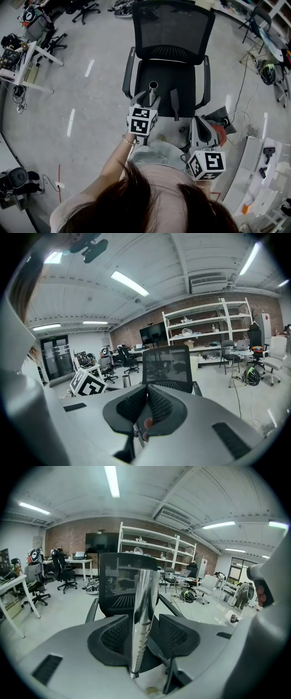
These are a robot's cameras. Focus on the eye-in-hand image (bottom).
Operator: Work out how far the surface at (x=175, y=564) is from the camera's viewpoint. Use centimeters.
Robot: That's 333.2 centimeters.
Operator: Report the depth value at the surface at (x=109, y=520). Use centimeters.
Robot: 210.9 centimeters, roughly.
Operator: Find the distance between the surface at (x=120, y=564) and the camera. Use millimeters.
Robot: Roughly 530 millimeters.
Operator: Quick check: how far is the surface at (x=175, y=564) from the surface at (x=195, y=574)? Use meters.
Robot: About 1.139 meters, straight-line.
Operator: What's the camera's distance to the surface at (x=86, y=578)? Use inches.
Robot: It's roughly 96.3 inches from the lens.
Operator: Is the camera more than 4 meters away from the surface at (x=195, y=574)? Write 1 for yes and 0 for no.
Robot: 0
